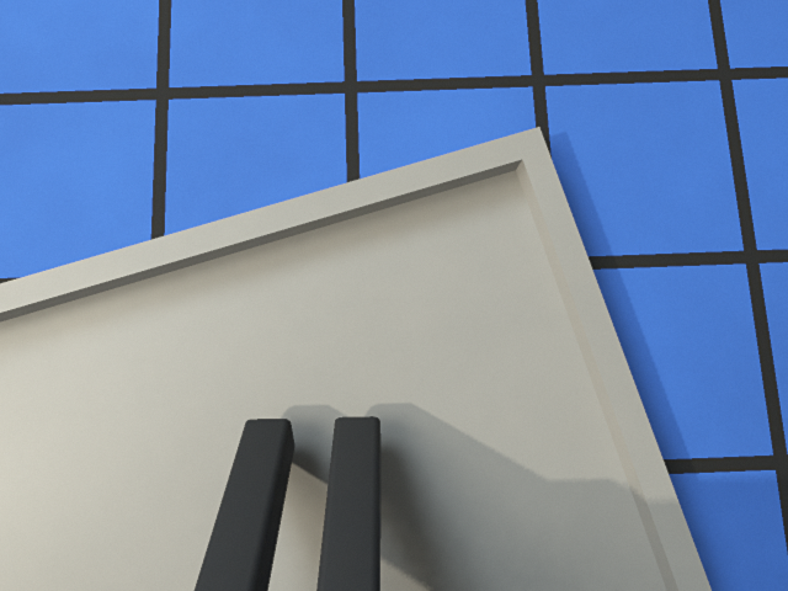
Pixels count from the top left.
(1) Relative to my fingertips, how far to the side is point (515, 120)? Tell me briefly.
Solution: 0.06 m right, roughly.
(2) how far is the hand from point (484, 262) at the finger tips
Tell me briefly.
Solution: Estimated at 0.06 m.
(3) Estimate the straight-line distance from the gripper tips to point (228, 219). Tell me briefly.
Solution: About 0.06 m straight-line.
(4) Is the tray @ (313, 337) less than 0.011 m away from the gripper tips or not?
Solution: no
